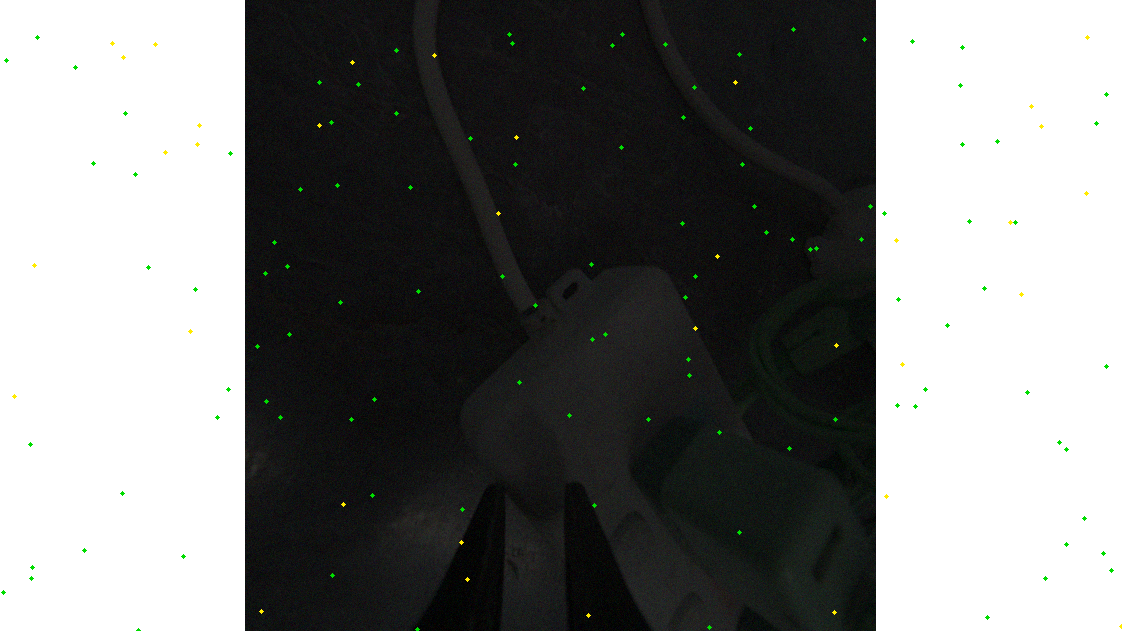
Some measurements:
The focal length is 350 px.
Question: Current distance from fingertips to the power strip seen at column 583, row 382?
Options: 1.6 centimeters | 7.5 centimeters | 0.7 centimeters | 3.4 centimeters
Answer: 3.4 centimeters

